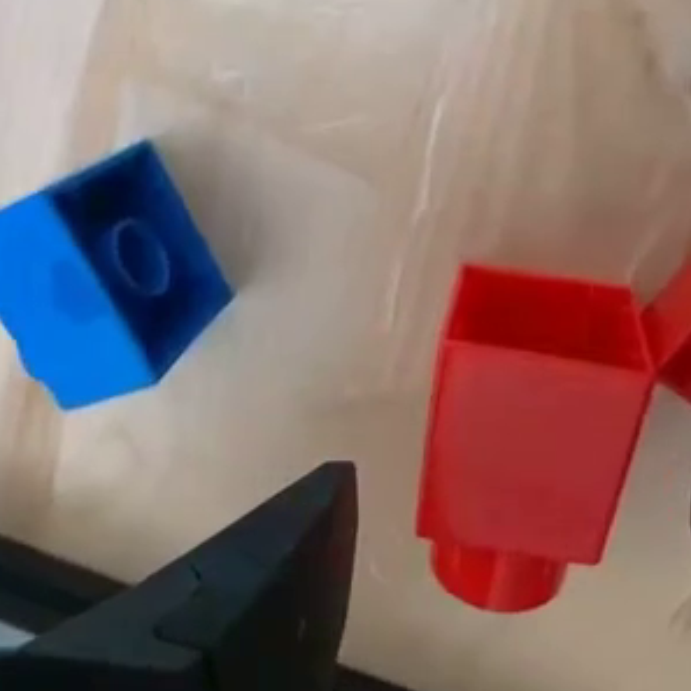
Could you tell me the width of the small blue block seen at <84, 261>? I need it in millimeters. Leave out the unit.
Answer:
36
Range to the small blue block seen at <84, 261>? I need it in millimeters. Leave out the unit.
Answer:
109
